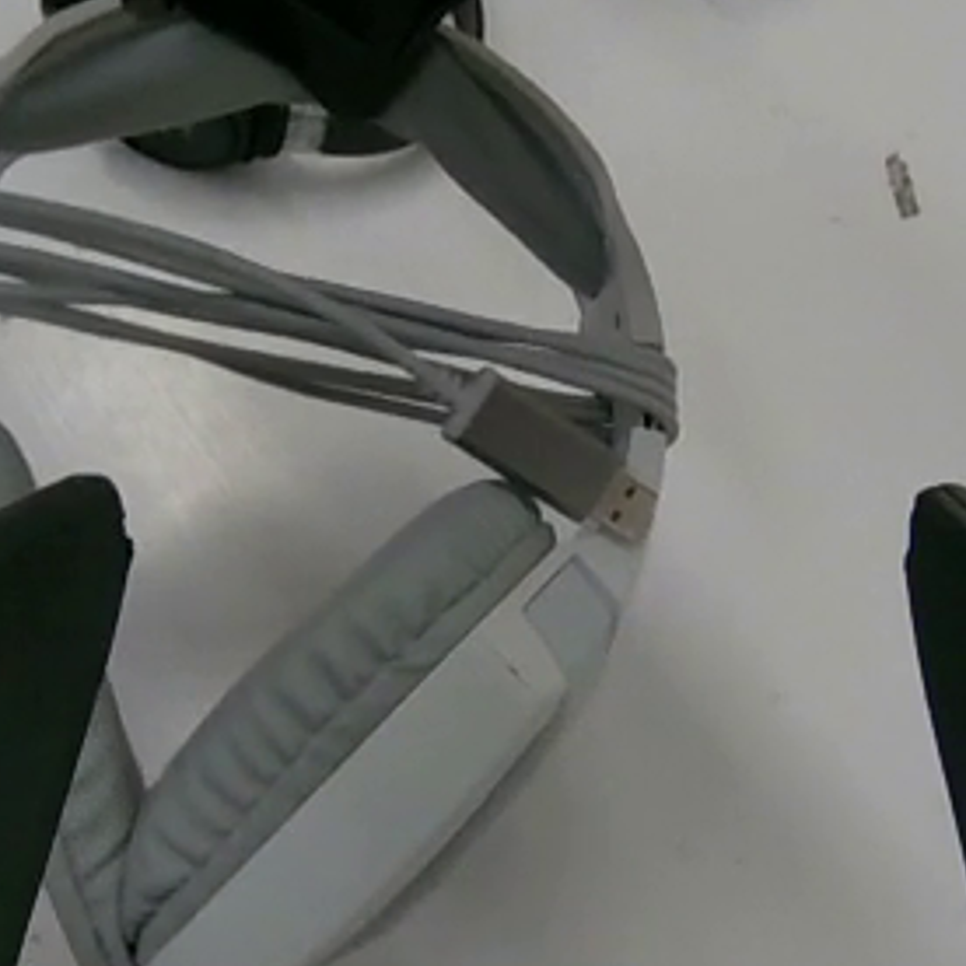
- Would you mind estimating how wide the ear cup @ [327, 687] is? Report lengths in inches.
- 1.0 in.
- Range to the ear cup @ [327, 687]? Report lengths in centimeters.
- 25.8 cm.
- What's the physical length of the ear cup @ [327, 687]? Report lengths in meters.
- 0.104 m.
